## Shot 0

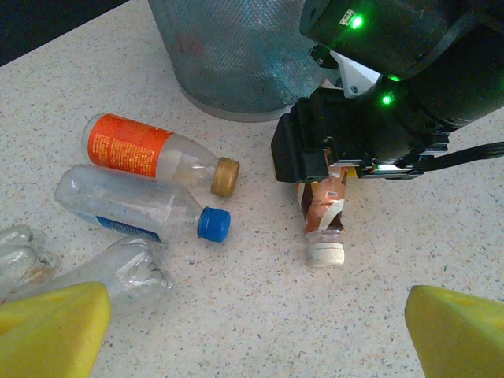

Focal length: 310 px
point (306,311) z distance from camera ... 27.6 centimeters.
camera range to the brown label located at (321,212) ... 27.9 centimeters.
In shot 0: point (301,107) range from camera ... 24.1 centimeters.
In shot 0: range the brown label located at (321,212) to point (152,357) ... 19.3 centimeters.
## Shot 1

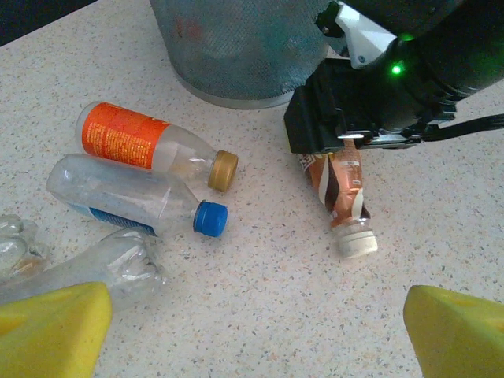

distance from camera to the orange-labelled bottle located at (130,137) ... 28.8 centimeters.
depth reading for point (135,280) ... 23.3 centimeters.
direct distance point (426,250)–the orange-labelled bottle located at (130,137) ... 30.5 centimeters.
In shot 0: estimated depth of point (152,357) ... 26.0 centimeters.
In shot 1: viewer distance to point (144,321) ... 26.6 centimeters.
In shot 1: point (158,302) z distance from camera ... 27.4 centimeters.
